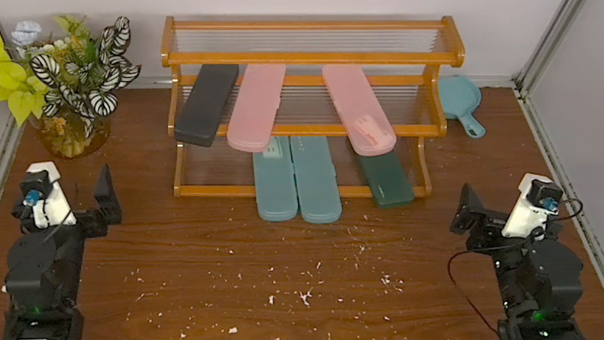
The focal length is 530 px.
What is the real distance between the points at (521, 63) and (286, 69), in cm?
59.6
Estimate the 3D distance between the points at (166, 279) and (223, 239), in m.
0.125
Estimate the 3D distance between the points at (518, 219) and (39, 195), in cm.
63.4
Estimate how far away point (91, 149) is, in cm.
111.6
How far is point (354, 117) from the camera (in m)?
0.940
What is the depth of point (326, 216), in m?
0.978
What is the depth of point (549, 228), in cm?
75.7
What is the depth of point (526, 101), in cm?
126.3
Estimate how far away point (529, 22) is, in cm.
111.8
